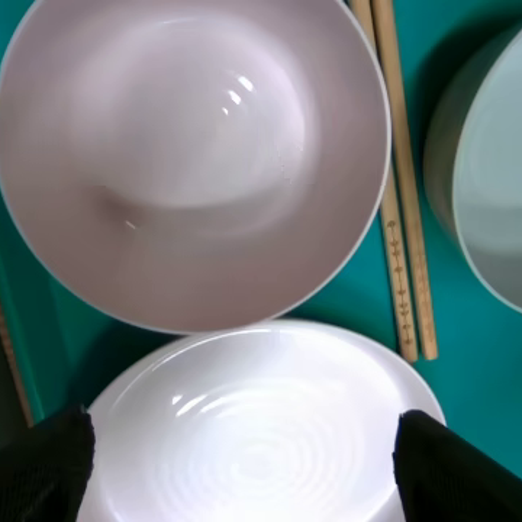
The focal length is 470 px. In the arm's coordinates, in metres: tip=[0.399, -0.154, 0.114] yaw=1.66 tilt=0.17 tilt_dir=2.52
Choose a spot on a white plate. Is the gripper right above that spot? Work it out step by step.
White plate: at (247, 421)
Where the gripper would land: (215, 266)
Gap right in the image ≈ 0.015 m
Gap up in the image ≈ -0.087 m
Image right, in the arm's axes = (cos(yaw), sin(yaw)) = (cos(1.66), sin(1.66)) = (-0.089, 0.996)
Image up, in the arm's axes = (-sin(yaw), cos(yaw)) = (-0.996, -0.089)
Move = gap right * image right + gap up * image up = 0.015 * (-0.089, 0.996) + (-0.087) * (-0.996, -0.089) = (0.085, 0.023) m
New position = tip + move = (0.399, -0.154) + (0.085, 0.023) = (0.484, -0.131) m
Length of the move = sqrt(0.085^2 + 0.023^2) = 0.088 m
Lined up (within 0.02 m)? 0.088 >= 0.02, so no
